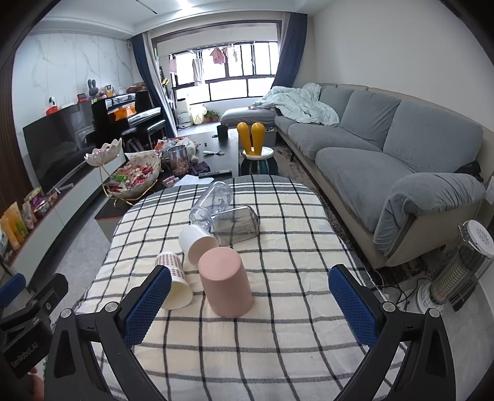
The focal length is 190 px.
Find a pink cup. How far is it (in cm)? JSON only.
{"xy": [222, 272], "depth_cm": 22.5}
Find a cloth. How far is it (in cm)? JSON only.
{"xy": [299, 105], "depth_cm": 197.5}
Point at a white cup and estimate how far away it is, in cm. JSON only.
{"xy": [196, 241], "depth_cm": 32.4}
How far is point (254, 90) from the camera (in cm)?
399.4
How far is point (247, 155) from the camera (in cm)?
143.6
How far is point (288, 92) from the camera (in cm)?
226.4
